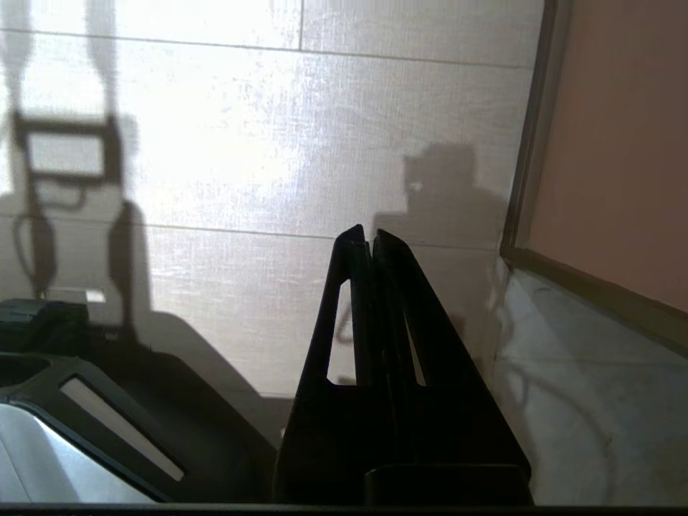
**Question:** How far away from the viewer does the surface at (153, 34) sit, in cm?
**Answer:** 47.8 centimeters, roughly.

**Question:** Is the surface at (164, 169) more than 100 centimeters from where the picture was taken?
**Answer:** no

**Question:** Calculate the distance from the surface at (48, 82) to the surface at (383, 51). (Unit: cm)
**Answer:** That's roughly 35.7 centimeters.

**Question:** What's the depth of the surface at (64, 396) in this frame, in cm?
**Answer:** Approximately 32.4 centimeters.

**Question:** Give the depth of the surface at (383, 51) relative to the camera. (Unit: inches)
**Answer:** Roughly 19.1 inches from the viewpoint.

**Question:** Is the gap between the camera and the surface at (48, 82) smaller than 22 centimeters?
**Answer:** no

